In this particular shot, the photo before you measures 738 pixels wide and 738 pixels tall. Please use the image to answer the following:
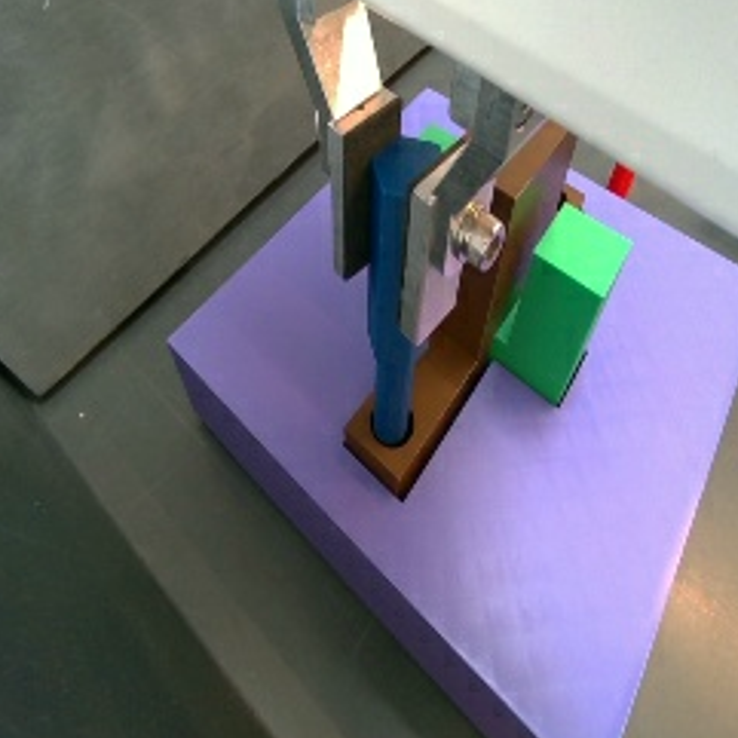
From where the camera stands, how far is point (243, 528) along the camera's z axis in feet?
0.827

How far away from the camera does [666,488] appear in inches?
8.11

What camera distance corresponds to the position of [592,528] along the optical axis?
19.8 centimetres

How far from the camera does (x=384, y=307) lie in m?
0.155

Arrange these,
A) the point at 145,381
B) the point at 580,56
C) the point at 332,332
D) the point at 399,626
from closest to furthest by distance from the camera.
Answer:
the point at 580,56 → the point at 399,626 → the point at 332,332 → the point at 145,381

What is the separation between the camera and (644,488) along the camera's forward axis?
20.6cm

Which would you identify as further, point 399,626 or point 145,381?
point 145,381

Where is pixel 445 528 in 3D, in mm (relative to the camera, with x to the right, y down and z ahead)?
(31, 49, 197)

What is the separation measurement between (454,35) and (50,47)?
1.024ft

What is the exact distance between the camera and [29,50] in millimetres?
278

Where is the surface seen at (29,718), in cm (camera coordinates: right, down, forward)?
(-7.9, 6.1, 10.8)

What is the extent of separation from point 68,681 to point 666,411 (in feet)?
0.807

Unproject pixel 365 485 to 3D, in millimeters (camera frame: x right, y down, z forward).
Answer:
(-1, 37, 205)

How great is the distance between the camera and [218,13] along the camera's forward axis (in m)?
0.346

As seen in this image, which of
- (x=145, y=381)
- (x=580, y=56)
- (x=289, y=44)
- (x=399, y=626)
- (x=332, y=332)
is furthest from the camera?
(x=289, y=44)

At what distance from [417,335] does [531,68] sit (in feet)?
0.267

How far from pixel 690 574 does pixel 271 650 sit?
21.2cm

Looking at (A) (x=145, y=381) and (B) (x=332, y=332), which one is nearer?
(B) (x=332, y=332)

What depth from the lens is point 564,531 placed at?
0.647 feet

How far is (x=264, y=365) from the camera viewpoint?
23.3cm

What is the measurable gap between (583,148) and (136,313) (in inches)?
14.40

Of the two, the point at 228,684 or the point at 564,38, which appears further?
the point at 228,684

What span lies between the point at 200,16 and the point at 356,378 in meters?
0.247
